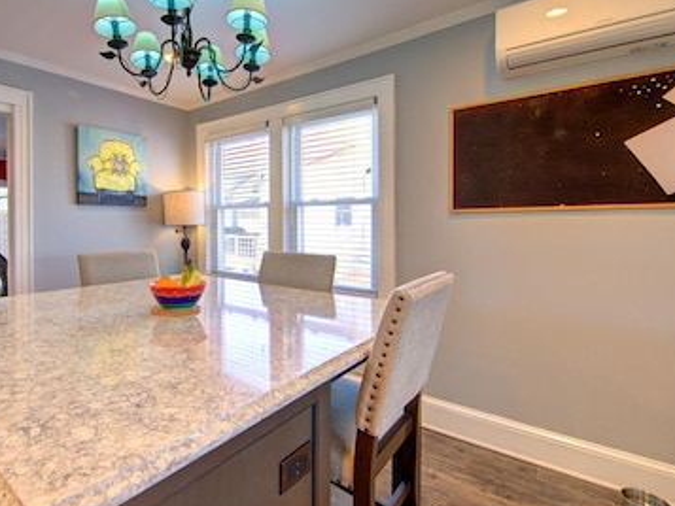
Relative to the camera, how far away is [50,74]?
256 centimetres

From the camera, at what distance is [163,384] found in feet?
2.53

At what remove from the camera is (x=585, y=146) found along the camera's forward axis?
224cm

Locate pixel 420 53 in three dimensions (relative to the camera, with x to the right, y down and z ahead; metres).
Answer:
(0.44, -1.22, 2.60)

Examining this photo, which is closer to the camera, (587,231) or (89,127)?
(587,231)

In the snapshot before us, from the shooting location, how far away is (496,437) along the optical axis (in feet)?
8.21

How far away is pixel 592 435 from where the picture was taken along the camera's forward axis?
231 centimetres

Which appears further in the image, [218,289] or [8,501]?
[218,289]

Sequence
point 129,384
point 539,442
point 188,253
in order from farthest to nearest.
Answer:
point 188,253
point 539,442
point 129,384

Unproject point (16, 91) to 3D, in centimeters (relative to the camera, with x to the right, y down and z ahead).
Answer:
(-223, -112, 235)

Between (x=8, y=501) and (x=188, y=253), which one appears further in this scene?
(x=188, y=253)

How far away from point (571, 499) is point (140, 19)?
125 inches

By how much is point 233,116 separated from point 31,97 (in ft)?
5.13

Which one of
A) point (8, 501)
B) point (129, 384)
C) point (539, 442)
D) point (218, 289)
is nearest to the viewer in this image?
point (8, 501)

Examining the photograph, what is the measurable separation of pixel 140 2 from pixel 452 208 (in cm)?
206

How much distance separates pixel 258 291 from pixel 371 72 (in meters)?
1.72

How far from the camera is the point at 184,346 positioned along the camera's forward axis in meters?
1.02

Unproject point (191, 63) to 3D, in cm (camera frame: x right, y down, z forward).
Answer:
(-61, -78, 154)

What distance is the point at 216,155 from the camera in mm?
3609

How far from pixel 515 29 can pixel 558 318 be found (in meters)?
1.43

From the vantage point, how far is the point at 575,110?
2.24m

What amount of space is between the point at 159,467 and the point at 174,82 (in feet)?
10.8

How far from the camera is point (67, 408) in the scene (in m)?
0.63
